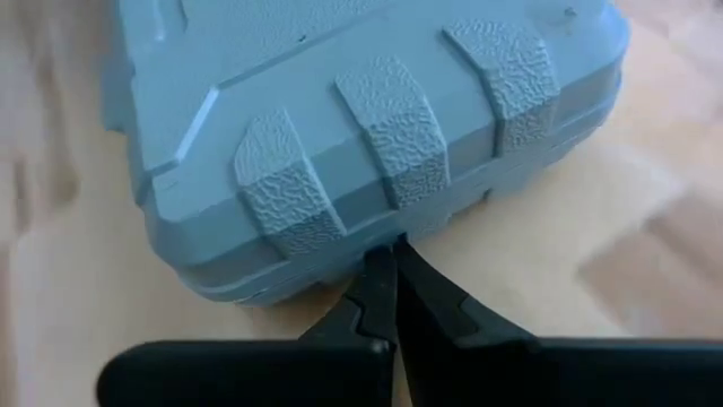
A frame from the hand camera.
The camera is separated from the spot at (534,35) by 8 cm.
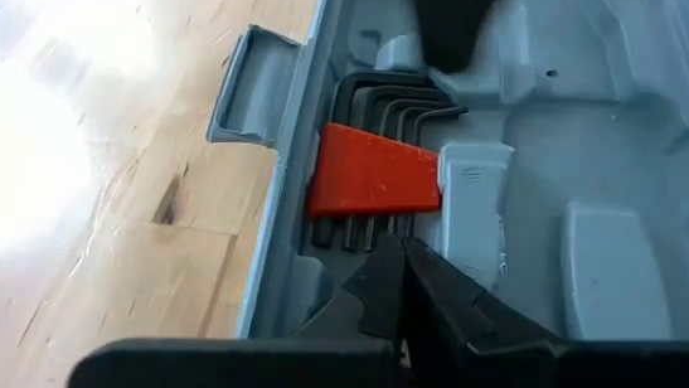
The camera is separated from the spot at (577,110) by 14 cm.
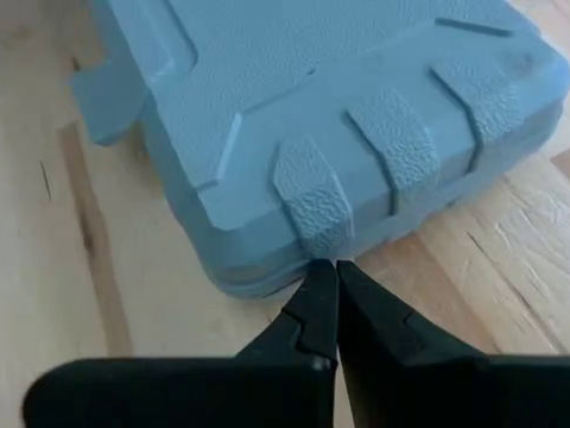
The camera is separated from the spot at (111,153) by 18 cm.
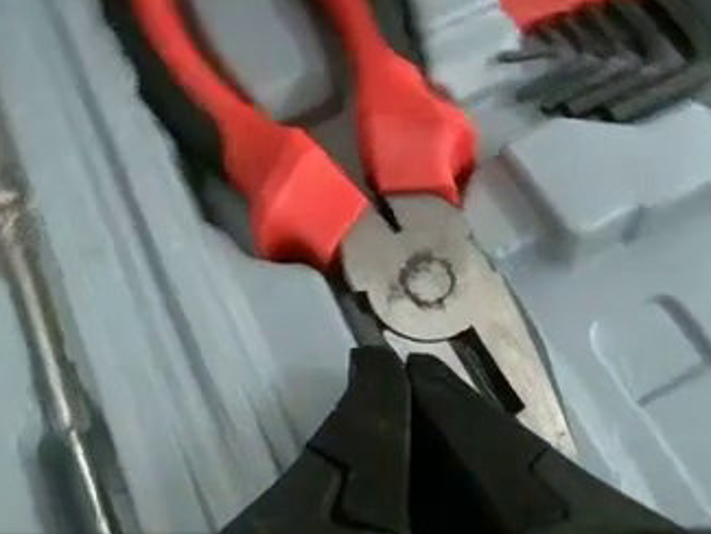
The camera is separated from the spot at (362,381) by 9 cm.
